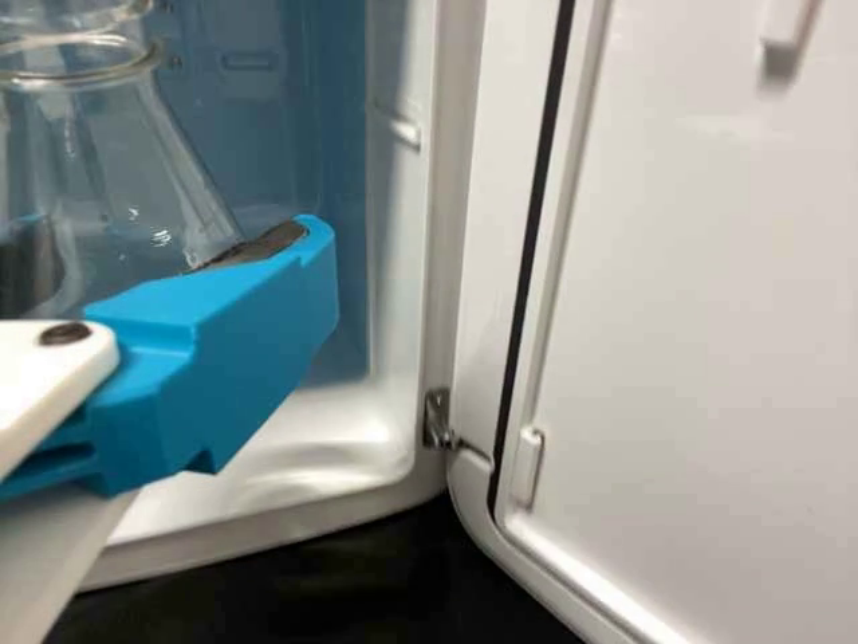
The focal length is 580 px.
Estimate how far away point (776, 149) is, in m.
0.14
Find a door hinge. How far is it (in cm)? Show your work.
Position in the image: (439, 436)
Edges: (435, 388), (442, 449)
Apparent span = √((442 − 435)² + (449 − 388)²) = 61 px
True span ≈ 2.8 cm
Distance from the camera = focal length × true span / apparent span = 580 × 2.8 / 61 = 26.6 cm
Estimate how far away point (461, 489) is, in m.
0.27
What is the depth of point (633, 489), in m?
0.20
